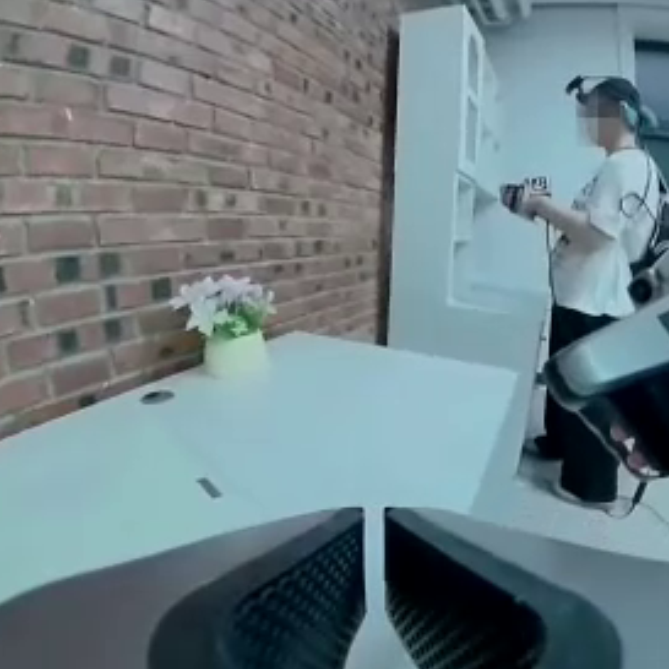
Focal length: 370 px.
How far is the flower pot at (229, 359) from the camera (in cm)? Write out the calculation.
True size: about 11.8 cm
Edges: (204, 359), (264, 351)
Size in pixels = sqrt((264 - 204)^2 + (359 - 351)^2) = 61 px
Depth = focal length * true size / size in pixels = 370 * 11.8 / 61 = 71.6 cm
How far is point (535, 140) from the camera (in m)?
2.19
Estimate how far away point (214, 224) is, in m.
0.74
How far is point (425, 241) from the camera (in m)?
1.36
